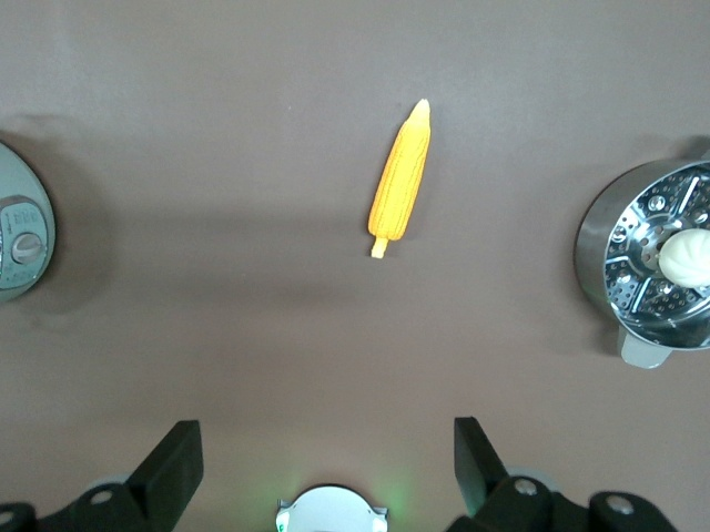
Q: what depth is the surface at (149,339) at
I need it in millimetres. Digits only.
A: 657
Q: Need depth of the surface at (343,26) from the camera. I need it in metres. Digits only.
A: 0.537
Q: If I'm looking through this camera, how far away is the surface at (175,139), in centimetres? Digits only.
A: 58.0
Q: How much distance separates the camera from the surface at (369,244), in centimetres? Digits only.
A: 60.7
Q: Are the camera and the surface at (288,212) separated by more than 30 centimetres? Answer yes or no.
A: Yes.
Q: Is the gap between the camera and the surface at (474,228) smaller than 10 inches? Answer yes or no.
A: No.
